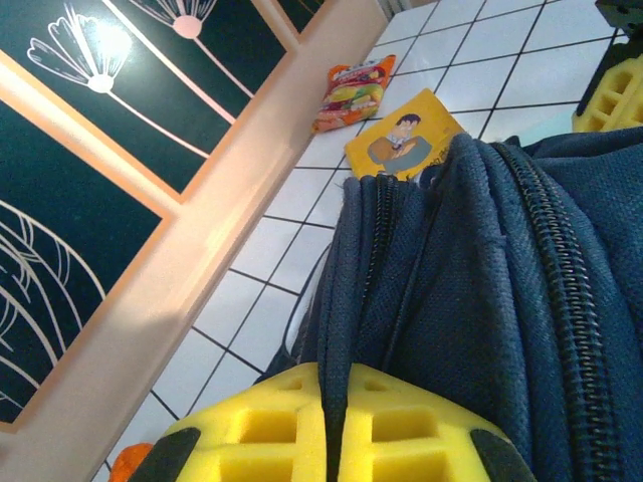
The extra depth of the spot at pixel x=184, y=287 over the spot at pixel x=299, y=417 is 53 cm.
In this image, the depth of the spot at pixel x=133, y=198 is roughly 54 cm.
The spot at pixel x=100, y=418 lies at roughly 54 cm from the camera.
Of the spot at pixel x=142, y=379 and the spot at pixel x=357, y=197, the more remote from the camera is the spot at pixel x=142, y=379.
